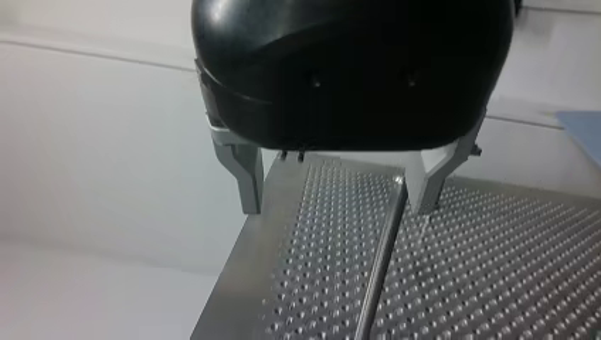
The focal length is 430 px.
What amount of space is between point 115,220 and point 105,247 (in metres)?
0.120

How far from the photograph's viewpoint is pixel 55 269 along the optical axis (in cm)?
137.1

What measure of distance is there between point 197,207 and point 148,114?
324 mm

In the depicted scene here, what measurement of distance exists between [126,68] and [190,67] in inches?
7.05

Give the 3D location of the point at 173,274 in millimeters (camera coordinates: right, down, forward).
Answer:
(-441, 303, 1443)

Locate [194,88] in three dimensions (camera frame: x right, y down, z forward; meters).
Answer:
(-0.308, -0.265, 1.202)

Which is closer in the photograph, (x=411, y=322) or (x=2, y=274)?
(x=411, y=322)

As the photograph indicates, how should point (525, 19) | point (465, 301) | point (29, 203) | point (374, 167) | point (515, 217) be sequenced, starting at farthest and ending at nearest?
point (29, 203) → point (525, 19) → point (374, 167) → point (515, 217) → point (465, 301)

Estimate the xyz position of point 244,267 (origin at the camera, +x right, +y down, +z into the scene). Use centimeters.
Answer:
(-6.1, 8.4, 43.2)

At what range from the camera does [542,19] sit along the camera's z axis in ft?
4.211

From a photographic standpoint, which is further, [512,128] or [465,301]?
[512,128]

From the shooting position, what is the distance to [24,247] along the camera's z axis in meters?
1.449

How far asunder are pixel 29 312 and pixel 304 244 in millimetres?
1080

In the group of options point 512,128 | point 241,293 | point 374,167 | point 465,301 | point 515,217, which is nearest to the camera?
point 241,293

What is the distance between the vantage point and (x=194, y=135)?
4.144 ft

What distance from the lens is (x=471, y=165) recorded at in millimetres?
1236

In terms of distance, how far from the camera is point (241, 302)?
38.2 cm

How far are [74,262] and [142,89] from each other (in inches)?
24.99

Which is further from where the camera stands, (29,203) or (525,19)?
(29,203)

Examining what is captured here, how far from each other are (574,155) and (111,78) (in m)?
1.309

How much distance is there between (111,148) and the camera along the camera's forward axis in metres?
1.306

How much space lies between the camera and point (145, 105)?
1238 mm

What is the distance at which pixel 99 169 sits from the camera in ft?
4.400
